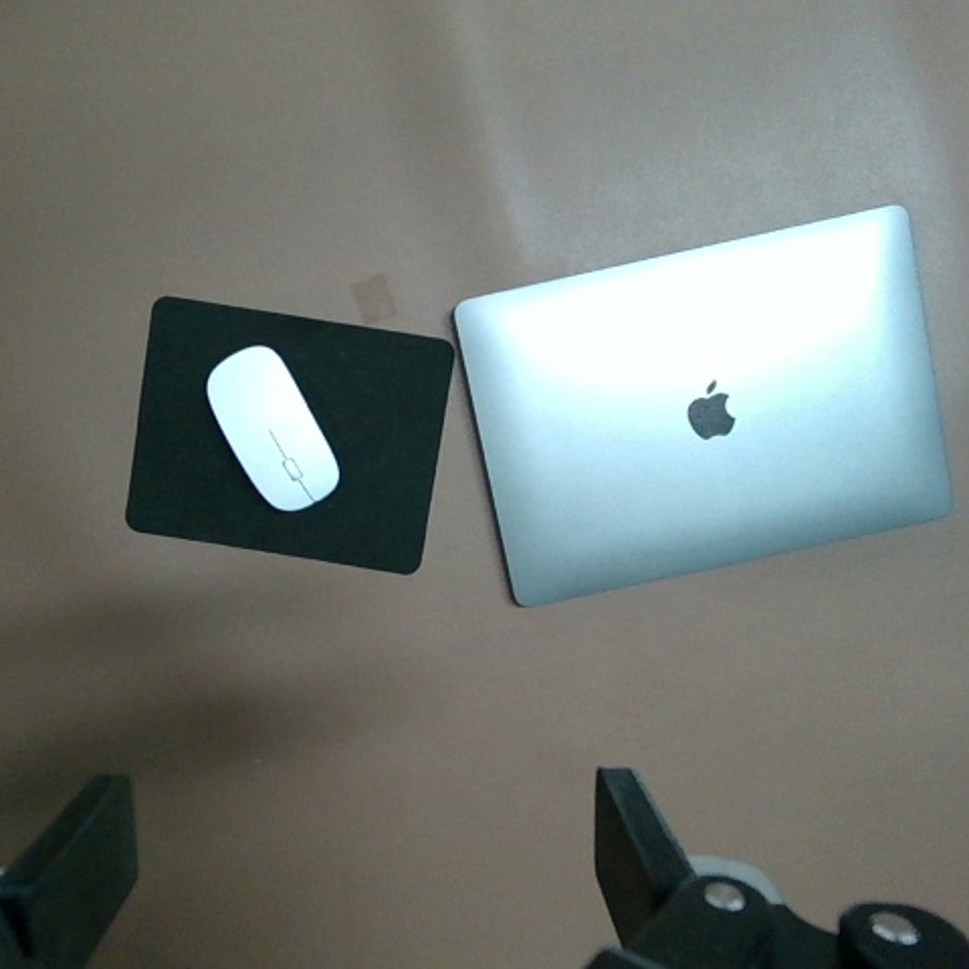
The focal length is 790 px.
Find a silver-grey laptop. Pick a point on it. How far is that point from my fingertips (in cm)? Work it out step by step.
Where the fingertips would meet: at (368, 789), depth ≈ 16.4 cm
Silver-grey laptop: at (719, 404), depth ≈ 51.7 cm
Ahead = object depth - fingertip depth = 51.7 - 16.4 = 35.3 cm
Right of the fingertips ≈ 21.0 cm
Down from the fingertips ≈ -12.1 cm
Distance = sqrt(ahead^2 + right^2 + down^2) = sqrt(35.3^2 + 21.0^2 + (-12.1)^2) = 42.8 cm
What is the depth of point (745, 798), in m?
0.551
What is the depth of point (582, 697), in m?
0.547
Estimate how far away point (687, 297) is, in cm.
51.1
